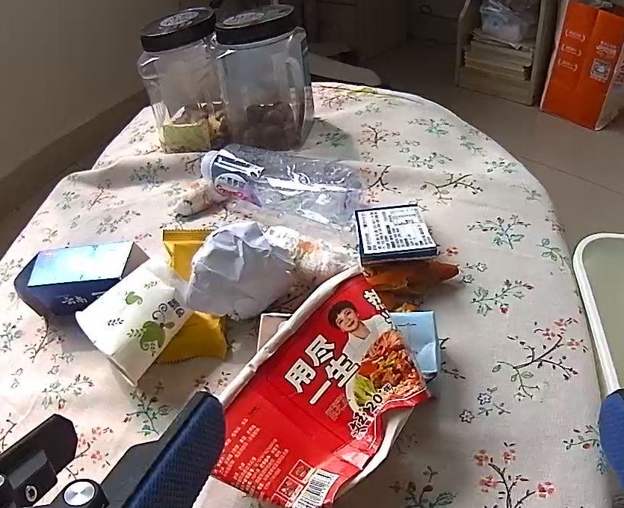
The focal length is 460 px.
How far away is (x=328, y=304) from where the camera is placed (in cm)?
25.8

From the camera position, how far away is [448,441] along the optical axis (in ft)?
0.86

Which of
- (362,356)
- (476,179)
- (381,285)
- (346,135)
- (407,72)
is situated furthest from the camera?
(407,72)

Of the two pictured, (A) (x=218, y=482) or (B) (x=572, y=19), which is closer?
(A) (x=218, y=482)

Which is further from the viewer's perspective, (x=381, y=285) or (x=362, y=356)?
(x=381, y=285)

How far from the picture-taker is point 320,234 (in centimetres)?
42.5

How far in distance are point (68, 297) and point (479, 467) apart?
1.156ft

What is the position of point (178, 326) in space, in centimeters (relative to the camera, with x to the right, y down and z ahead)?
(-10.0, 5.2, 32.8)

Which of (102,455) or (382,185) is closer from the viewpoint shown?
(102,455)

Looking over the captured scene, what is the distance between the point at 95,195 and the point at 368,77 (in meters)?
0.86

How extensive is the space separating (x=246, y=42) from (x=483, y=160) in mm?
301

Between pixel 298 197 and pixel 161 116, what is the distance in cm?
24.5

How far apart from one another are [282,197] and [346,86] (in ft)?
0.94

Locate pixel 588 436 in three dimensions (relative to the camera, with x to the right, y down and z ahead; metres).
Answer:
(0.173, 0.120, 0.241)

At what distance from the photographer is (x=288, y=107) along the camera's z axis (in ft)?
1.74

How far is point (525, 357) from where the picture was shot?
0.30m

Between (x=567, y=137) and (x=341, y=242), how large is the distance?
34.96 inches

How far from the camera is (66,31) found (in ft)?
3.38

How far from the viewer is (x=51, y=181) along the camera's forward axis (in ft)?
3.88

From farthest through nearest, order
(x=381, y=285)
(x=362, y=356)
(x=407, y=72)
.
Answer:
(x=407, y=72) → (x=381, y=285) → (x=362, y=356)

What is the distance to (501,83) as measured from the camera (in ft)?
3.80

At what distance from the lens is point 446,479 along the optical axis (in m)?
0.24

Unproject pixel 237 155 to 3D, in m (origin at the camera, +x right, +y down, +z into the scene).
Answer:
(-0.078, -0.098, 0.459)
